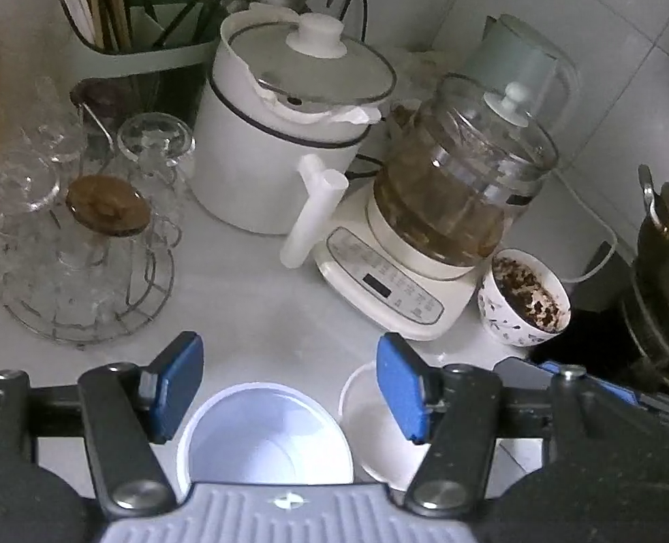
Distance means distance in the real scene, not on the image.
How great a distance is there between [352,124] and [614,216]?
0.73 metres

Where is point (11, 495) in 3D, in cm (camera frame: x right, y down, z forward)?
(-4.2, 3.1, 5.3)

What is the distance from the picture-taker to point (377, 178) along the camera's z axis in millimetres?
551

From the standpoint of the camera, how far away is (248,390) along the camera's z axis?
36.1 centimetres

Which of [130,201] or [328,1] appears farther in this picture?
[328,1]

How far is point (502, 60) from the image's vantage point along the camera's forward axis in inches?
28.89

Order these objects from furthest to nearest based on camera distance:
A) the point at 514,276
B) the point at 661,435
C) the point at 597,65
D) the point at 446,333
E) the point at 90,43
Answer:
the point at 597,65, the point at 514,276, the point at 446,333, the point at 90,43, the point at 661,435

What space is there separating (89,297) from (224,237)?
0.656 feet

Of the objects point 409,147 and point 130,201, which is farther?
point 409,147

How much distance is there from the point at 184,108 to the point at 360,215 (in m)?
0.23

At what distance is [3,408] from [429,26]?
1.09m

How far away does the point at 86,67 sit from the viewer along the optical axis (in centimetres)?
40.2

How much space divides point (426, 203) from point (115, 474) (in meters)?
0.46

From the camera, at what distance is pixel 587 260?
812mm

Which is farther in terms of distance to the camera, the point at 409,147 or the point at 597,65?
the point at 597,65

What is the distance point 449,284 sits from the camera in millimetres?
553

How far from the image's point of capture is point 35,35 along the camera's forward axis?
39.6 centimetres

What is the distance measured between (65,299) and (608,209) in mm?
970

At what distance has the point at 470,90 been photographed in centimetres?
47.5

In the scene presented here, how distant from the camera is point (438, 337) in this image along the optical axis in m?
0.51

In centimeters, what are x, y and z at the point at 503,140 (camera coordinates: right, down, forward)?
(15.8, -11.8, 44.5)

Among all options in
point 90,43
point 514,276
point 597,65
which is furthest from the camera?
point 597,65

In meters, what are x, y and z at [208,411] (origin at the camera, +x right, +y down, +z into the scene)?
(-0.085, 0.098, 0.337)
